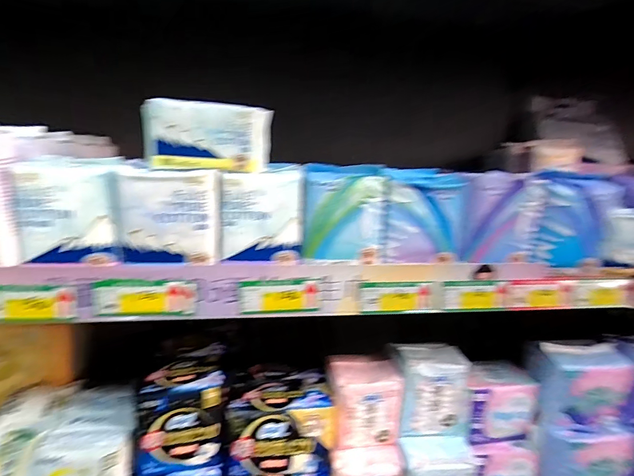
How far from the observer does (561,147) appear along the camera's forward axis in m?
0.606

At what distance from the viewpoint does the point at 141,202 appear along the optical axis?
371 mm

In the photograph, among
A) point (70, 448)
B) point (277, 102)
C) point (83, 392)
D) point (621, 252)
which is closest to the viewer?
point (70, 448)

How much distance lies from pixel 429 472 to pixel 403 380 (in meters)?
0.119

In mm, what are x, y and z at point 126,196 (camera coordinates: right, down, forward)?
(-188, -41, 371)

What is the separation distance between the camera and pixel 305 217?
425mm

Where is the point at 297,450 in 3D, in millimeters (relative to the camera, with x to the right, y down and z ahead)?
(-25, 279, 493)

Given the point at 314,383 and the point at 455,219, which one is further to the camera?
the point at 314,383

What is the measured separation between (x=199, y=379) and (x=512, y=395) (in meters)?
0.456

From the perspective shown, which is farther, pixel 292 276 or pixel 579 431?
pixel 579 431

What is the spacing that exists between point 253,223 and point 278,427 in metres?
0.277

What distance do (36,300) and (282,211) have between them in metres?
0.261

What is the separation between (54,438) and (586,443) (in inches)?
28.77

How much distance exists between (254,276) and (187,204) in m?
0.103

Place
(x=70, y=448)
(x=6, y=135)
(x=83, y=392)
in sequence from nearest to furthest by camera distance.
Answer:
(x=6, y=135), (x=70, y=448), (x=83, y=392)

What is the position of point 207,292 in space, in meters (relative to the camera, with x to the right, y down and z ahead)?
(-0.117, 0.058, 0.401)

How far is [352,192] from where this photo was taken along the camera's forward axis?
1.370 feet

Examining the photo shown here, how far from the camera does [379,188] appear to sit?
423 millimetres

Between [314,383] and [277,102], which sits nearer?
[314,383]

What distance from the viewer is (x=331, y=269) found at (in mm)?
424

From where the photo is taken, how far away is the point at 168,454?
46.7cm

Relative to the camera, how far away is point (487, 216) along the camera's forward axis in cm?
44.1

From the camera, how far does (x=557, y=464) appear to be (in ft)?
1.856
